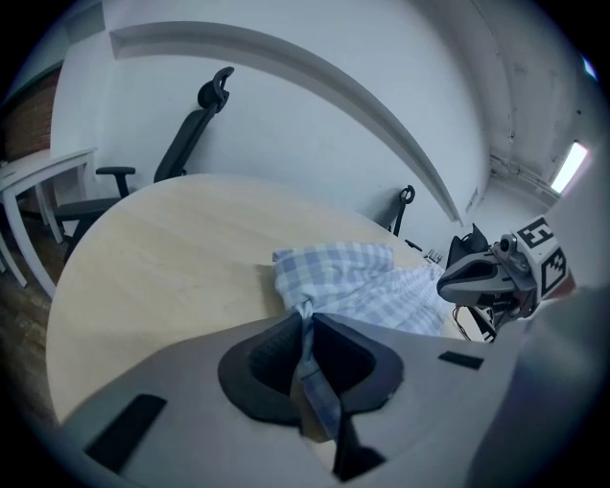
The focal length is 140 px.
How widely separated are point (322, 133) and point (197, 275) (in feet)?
3.519

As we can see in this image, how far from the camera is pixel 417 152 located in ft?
3.478

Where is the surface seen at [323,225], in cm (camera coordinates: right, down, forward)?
(4.8, -4.7, 37.1)

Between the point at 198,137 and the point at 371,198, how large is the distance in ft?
4.463

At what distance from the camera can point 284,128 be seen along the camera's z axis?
2.458 feet

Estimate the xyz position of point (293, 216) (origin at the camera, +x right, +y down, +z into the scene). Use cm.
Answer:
(-2.9, -6.8, 34.6)

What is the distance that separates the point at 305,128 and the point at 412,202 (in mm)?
1521

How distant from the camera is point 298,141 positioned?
2.690 feet

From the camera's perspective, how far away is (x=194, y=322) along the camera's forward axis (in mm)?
88

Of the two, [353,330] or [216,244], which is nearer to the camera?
[353,330]

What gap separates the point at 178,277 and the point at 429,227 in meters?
2.898

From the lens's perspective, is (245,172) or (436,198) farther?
(436,198)

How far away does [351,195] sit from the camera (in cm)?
118.6

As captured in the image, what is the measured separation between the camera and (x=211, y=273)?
13.1 centimetres

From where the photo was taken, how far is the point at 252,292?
0.133 meters

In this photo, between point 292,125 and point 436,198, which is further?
point 436,198

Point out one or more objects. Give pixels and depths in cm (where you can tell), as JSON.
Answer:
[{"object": "table", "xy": [172, 248], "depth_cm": 13.1}, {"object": "pants", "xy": [355, 281]}]

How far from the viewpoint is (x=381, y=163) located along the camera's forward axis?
3.568ft
